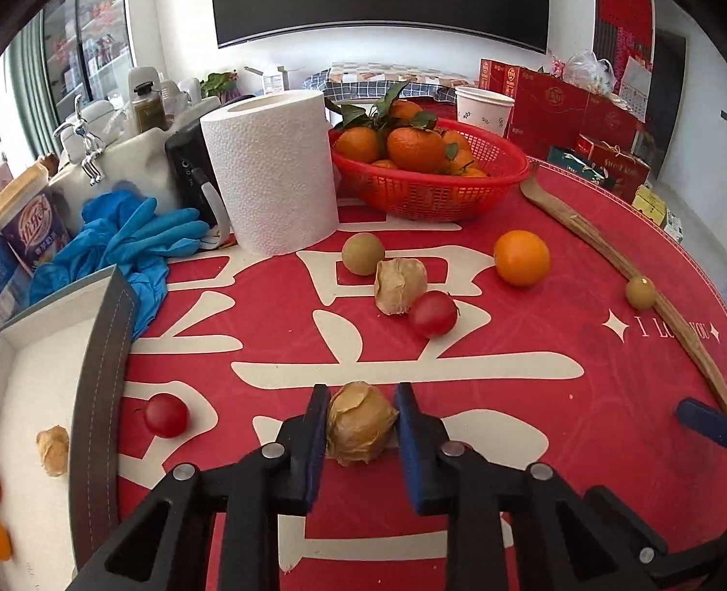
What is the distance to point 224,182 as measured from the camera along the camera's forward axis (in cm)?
16.0

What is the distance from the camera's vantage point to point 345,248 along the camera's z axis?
169 mm

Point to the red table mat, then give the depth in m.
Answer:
(514, 425), 0.113 m

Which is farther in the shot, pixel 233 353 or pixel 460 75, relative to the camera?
pixel 460 75

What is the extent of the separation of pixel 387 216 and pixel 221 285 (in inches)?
5.13

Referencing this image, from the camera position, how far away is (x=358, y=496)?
0.097 meters

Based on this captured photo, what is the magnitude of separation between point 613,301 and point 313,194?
0.225 meters

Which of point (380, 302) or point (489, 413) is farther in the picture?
point (380, 302)

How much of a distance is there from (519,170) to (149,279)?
0.288m

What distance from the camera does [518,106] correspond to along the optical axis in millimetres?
974

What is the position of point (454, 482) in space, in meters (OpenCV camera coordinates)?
(0.025, 0.049, 0.066)

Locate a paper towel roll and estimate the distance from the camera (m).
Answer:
(276, 172), 0.156 m

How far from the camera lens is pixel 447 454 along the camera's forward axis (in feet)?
0.239

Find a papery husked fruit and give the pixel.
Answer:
(360, 423)

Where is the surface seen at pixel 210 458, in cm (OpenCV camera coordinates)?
(-6.9, 7.1, 10.6)

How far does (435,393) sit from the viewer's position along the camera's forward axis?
12.7cm

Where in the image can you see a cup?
(28, 220)

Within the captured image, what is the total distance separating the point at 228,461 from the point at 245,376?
0.043 meters

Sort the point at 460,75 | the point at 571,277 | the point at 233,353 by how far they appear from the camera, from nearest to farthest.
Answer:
1. the point at 233,353
2. the point at 571,277
3. the point at 460,75

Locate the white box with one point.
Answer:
(38, 376)

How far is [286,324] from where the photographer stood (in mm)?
156

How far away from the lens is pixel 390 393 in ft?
0.420
